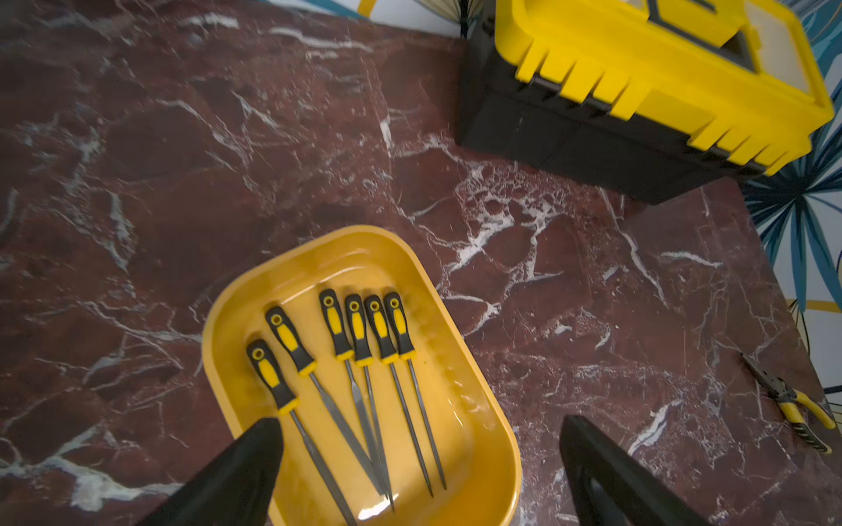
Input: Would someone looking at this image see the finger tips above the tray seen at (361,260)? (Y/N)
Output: N
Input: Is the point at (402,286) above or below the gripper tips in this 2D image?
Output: above
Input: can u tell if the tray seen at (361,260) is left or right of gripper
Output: left
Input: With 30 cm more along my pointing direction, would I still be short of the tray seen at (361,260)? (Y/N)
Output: N
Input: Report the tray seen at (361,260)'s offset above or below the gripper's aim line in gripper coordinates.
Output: down: 4.2 cm
